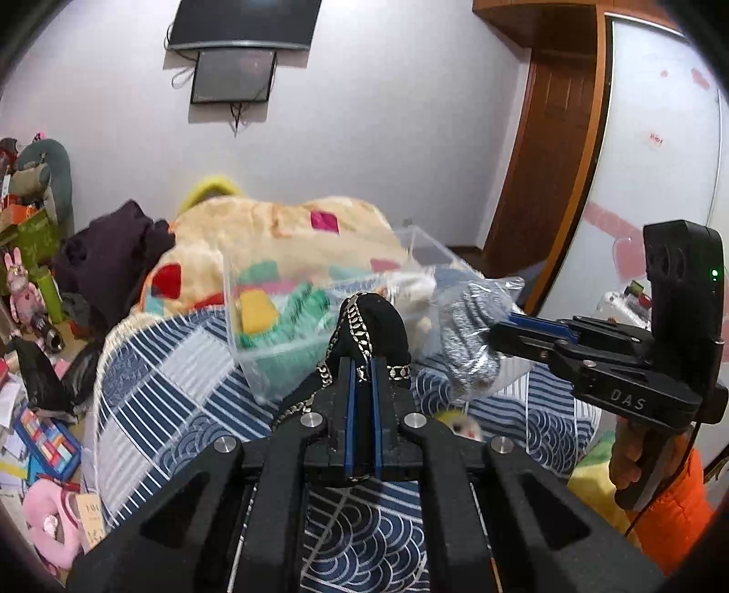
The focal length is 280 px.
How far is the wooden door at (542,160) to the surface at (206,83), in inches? 87.7in
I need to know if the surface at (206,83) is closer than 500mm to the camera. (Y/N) N
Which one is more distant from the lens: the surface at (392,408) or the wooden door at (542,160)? the wooden door at (542,160)
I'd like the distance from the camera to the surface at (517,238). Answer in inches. 78.9in
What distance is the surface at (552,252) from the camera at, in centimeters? 117.1cm
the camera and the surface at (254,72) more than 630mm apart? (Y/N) Y
